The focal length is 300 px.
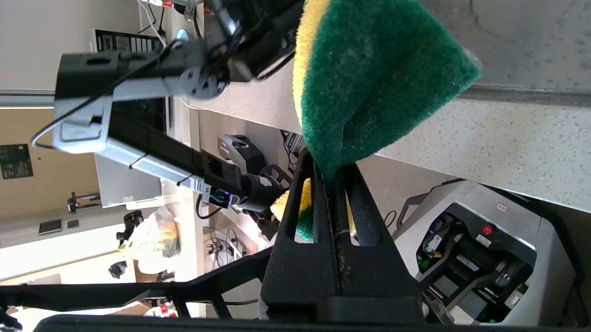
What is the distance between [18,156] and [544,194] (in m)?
3.419

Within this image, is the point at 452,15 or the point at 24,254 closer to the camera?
the point at 452,15

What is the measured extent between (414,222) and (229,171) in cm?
80.8

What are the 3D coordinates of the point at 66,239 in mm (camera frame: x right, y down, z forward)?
(-2190, 716, 2783)

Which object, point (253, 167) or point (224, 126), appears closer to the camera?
point (253, 167)

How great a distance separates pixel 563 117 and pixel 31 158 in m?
3.434

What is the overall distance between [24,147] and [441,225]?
10.554ft

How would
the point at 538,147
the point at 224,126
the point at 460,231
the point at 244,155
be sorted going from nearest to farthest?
the point at 538,147, the point at 460,231, the point at 244,155, the point at 224,126

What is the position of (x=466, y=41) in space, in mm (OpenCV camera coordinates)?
(323, -235, 555)

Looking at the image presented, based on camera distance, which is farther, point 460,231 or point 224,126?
point 224,126

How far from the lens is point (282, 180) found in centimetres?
78.1

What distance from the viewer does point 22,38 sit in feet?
4.098

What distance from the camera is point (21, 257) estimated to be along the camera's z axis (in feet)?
8.602

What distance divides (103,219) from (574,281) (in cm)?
354.6

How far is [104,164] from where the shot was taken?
154.8 centimetres

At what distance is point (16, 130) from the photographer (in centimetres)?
242.3

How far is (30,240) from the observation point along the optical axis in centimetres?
262.1

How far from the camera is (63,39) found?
1323mm

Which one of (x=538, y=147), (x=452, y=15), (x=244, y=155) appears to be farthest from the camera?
(x=244, y=155)

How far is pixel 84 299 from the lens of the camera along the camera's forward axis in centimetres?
24.8

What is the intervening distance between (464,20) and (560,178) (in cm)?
39.7

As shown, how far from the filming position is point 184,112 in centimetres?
125.4

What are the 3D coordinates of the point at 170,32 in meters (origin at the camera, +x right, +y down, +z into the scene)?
(-0.516, -0.543, 1.207)
